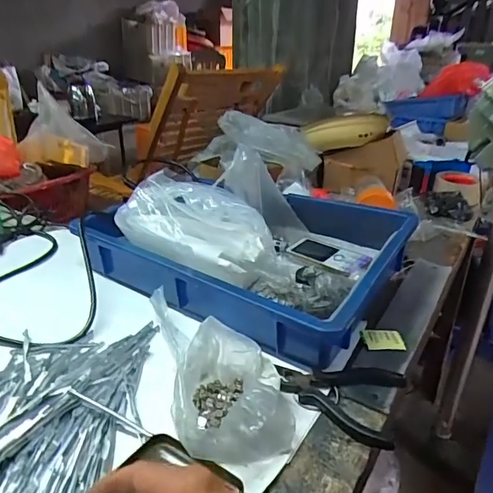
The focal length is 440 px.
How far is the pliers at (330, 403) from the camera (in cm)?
42.1
